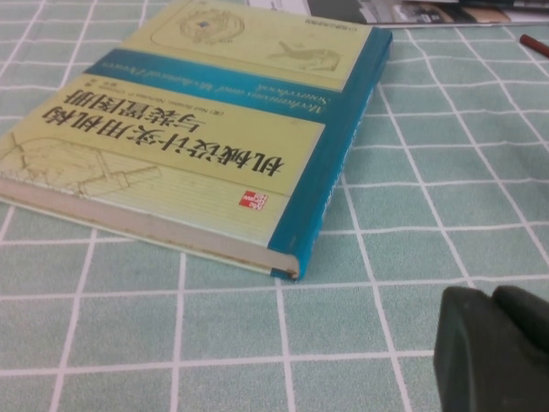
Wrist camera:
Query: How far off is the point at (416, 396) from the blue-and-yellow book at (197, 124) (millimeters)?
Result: 204 mm
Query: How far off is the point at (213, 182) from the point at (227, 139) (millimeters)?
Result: 41 mm
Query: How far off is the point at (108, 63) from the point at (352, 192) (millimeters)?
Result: 202 mm
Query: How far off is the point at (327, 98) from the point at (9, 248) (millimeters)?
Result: 217 mm
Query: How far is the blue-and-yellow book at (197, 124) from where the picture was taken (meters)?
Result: 0.345 m
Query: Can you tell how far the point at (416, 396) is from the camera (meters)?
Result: 0.235 m
